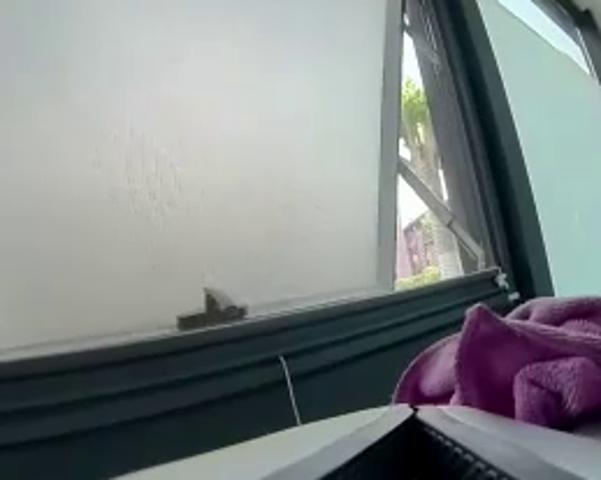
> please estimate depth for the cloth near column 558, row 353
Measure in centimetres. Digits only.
7.8
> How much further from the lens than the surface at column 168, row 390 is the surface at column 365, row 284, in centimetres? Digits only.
32.0
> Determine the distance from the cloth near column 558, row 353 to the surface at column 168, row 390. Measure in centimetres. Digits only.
30.3
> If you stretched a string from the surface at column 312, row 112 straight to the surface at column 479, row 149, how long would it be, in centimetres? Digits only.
30.8
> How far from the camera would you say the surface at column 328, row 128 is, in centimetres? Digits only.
61.5
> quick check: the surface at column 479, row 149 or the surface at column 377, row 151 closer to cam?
surface at column 479, row 149
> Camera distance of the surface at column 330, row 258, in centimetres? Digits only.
59.3
